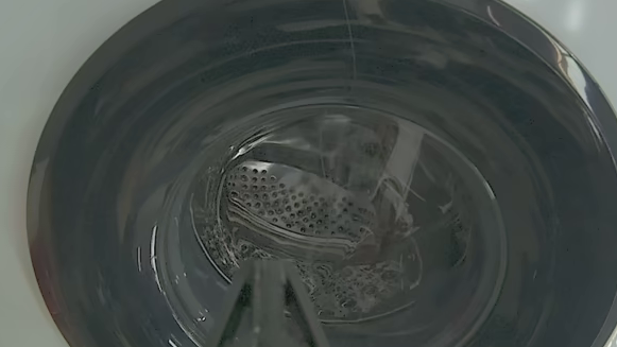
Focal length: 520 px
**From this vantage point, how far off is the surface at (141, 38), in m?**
Around 0.39 m.

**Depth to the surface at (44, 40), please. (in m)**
That's 0.41 m.

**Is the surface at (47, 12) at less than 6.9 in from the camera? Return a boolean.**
false

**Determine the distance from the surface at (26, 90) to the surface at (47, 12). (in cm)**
About 7 cm, straight-line.

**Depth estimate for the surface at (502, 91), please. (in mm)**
Roughly 395 mm.

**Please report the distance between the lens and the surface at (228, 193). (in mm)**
Somewhere near 490 mm.

